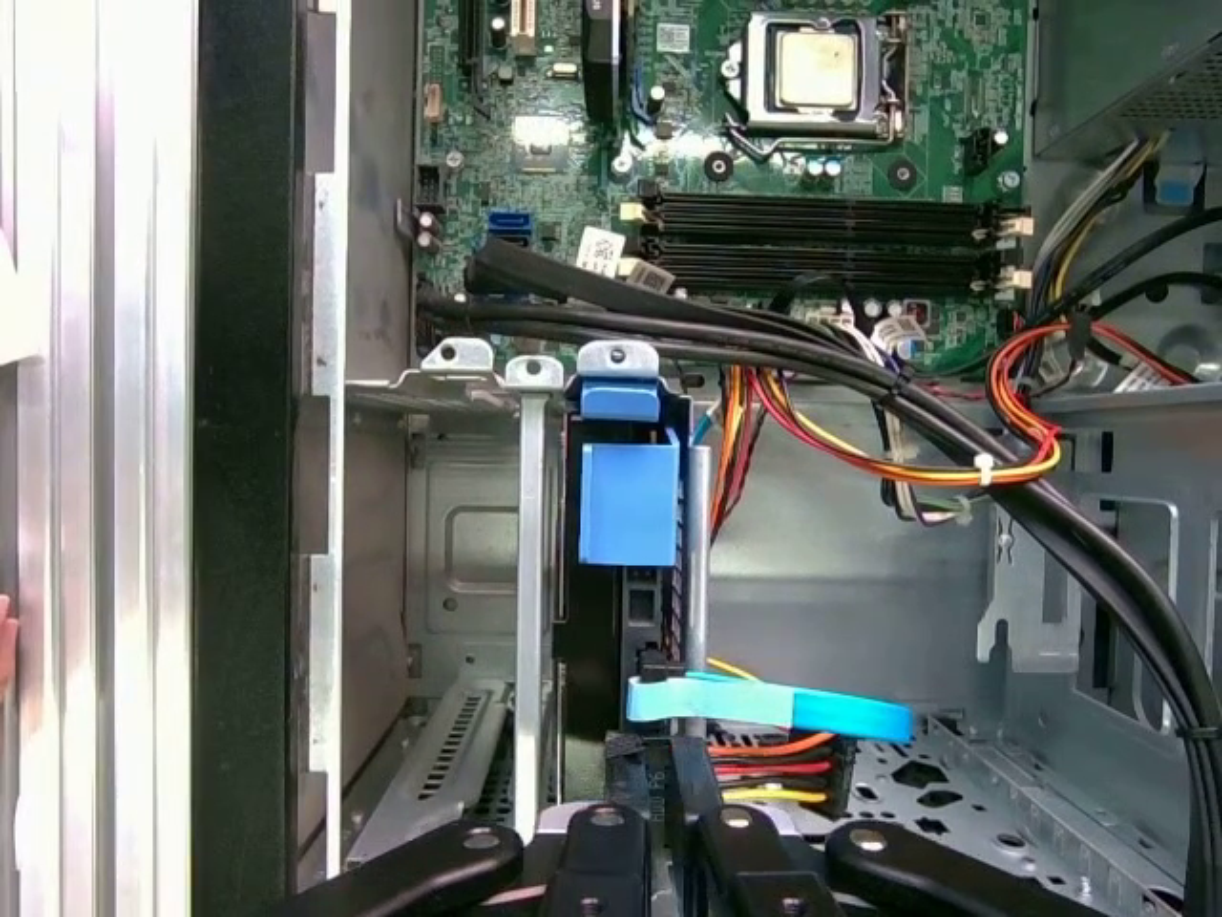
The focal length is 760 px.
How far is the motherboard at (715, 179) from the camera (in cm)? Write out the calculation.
True size ≈ 24.5 cm
Edges: (417, 175), (1022, 185)
Size in pixels = √((1022 - 417)² + (185 - 175)²) = 605 px
Depth = focal length × true size / size in pixels = 760 × 24.5 / 605 = 30.8 cm
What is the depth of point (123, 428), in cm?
31.6
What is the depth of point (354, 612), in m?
0.236
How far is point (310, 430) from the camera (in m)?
0.151
